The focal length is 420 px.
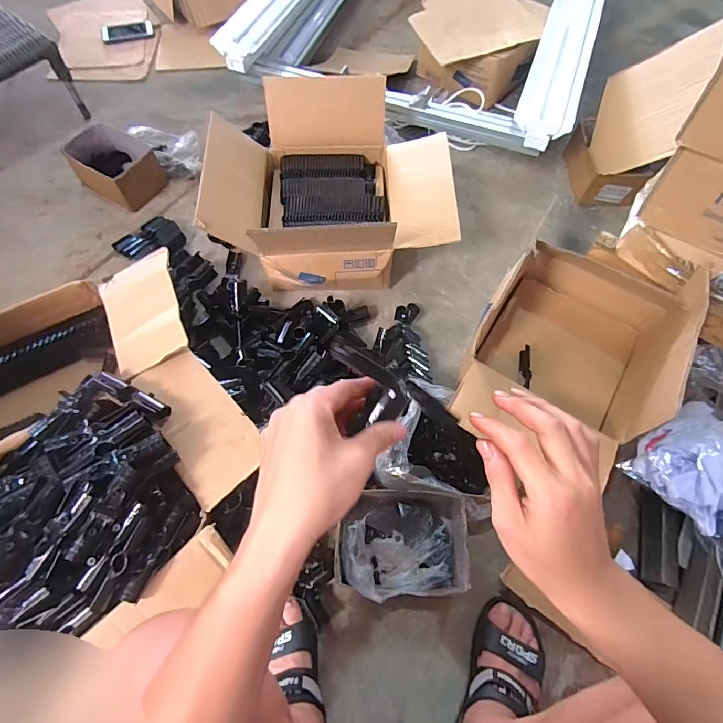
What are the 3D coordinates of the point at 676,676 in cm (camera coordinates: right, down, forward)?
(20.2, 20.2, 26.9)

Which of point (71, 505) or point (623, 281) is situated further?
point (623, 281)

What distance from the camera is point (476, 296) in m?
0.95

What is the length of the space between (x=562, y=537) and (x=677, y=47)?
1178 millimetres

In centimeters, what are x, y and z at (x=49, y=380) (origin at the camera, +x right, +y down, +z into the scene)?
(-63.8, 3.8, 85.4)

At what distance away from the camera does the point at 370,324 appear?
0.93 meters

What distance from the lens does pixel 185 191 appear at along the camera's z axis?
1084mm

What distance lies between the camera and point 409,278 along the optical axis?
0.98 m

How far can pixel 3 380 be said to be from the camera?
82.9cm

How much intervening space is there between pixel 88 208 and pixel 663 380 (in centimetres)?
127.8

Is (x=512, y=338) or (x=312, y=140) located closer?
(x=512, y=338)

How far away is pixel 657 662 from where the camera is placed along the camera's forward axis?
0.27 m

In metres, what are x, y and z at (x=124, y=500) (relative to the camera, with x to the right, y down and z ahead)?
(-0.321, 0.189, 0.566)

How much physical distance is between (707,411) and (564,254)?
0.40 metres

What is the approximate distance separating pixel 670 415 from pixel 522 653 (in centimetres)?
41.5

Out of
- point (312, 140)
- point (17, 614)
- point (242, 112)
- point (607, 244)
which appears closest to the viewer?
point (17, 614)

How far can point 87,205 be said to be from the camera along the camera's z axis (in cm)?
104.7

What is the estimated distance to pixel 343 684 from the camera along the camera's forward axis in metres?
0.65

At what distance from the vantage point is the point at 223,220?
2.663ft

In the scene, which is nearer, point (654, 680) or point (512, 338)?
point (654, 680)

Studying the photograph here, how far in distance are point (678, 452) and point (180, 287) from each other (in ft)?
3.30

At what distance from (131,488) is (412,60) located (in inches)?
52.36

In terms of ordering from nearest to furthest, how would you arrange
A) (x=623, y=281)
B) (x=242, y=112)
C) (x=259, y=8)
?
(x=623, y=281) → (x=259, y=8) → (x=242, y=112)
